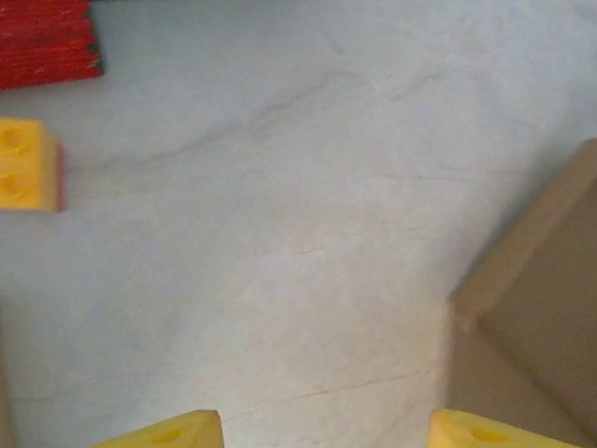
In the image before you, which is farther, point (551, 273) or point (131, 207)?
point (551, 273)

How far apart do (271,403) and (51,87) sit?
193 millimetres

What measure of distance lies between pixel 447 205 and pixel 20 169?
22.6cm

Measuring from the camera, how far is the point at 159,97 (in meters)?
0.25

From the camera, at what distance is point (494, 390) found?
309mm

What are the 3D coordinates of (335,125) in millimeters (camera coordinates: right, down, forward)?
(21, -55, 280)

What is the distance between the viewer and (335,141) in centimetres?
28.0

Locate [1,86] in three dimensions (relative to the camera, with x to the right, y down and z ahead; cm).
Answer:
(-12.6, -5.9, 21.8)

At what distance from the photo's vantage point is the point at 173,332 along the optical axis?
0.25 meters

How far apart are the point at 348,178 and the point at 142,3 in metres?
0.14

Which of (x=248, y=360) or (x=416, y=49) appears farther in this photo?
(x=416, y=49)

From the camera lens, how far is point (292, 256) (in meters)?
0.27

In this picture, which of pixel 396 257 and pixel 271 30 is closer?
pixel 271 30

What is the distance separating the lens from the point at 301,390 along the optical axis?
27.2 cm

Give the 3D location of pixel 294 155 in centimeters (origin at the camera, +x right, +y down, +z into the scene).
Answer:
(-0.2, -3.7, 27.3)

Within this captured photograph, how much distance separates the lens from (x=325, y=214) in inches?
10.93

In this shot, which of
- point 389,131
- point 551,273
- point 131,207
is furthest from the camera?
point 551,273

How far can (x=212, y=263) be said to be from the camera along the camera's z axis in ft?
0.85

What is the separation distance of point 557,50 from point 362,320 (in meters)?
0.22

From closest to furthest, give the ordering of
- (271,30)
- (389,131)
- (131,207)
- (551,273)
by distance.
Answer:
1. (131,207)
2. (271,30)
3. (389,131)
4. (551,273)

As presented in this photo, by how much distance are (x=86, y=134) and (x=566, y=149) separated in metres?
0.30

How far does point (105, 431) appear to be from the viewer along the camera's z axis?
242mm
